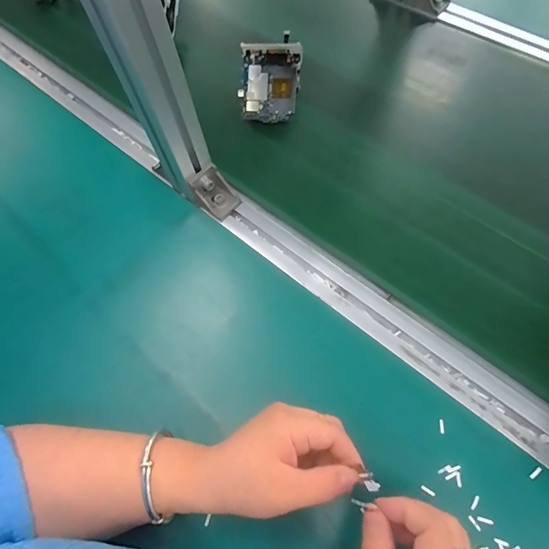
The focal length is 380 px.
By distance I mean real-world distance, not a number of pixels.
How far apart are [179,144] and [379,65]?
0.387 meters

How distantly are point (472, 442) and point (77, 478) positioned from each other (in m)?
0.310

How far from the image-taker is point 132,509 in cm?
27.0

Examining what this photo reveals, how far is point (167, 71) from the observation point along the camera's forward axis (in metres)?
0.303

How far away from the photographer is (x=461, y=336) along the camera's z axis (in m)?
0.382

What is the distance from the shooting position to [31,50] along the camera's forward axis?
1.955 feet

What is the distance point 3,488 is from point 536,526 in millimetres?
390

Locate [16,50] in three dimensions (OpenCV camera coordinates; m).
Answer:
(-0.405, -0.351, 0.593)

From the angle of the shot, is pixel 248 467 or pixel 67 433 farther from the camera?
pixel 67 433

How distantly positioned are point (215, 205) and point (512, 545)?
0.402 m

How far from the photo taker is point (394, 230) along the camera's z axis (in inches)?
17.59

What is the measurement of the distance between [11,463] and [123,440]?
7.4 cm

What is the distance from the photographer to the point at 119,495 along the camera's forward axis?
27.2 centimetres

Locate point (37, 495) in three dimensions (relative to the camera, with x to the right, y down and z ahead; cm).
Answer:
(-16.5, 15.3, 26.2)

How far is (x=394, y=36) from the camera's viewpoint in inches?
22.67

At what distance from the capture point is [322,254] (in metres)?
0.400

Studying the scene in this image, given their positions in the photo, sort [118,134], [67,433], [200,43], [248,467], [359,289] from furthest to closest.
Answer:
[200,43] → [118,134] → [359,289] → [67,433] → [248,467]

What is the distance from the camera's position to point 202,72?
971 mm

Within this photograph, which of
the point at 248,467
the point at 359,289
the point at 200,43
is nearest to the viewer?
the point at 248,467

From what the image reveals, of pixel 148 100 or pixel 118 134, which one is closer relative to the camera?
pixel 148 100

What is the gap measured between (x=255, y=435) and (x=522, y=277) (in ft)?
1.065

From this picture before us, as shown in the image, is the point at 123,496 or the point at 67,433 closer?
the point at 123,496

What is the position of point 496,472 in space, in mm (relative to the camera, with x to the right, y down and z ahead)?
(181, 161, 307)
